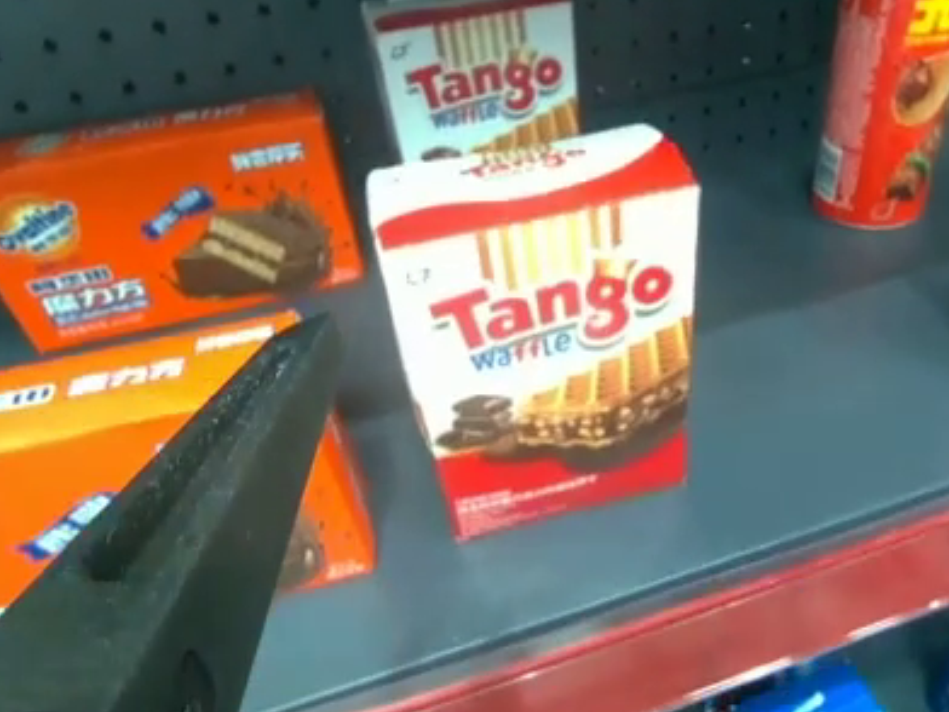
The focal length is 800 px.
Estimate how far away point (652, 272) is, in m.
0.259
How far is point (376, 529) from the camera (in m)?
0.324
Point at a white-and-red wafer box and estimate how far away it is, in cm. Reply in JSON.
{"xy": [533, 238], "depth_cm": 23.5}
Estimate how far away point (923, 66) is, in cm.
41.2
